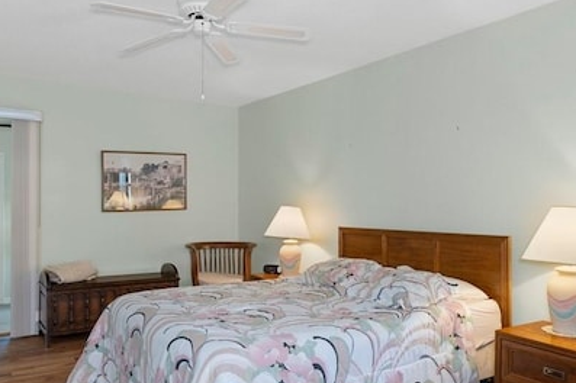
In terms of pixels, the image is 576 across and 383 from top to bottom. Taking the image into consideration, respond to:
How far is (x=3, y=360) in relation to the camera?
13.2 ft

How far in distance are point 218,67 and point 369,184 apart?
5.48ft

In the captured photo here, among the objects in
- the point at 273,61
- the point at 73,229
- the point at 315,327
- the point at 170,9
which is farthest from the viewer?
the point at 73,229

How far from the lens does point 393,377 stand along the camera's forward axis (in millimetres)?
2576

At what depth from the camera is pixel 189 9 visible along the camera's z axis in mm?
2838

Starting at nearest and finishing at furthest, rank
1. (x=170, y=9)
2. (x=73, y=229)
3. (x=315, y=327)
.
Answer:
(x=315, y=327), (x=170, y=9), (x=73, y=229)

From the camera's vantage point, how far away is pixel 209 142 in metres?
5.91

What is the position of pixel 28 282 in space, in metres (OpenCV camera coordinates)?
(-2.55, 0.89, 4.76)

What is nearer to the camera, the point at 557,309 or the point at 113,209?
the point at 557,309

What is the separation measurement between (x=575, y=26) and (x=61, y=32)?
3290mm

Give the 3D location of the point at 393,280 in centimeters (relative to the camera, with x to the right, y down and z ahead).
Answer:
(67, 57, 314)

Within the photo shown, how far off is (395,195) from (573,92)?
146 centimetres

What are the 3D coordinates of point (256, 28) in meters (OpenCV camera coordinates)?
(-0.18, -0.89, 2.76)

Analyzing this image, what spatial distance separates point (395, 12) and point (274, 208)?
2.73m

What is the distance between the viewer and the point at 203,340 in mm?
2231

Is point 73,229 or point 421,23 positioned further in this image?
point 73,229

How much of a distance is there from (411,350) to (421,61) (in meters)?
2.23

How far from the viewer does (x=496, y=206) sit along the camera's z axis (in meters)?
3.32

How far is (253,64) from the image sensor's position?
4.34 meters

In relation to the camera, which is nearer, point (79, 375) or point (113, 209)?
point (79, 375)

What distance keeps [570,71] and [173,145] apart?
3.96 meters

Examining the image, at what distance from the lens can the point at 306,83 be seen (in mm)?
4970

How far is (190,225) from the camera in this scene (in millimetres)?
5745
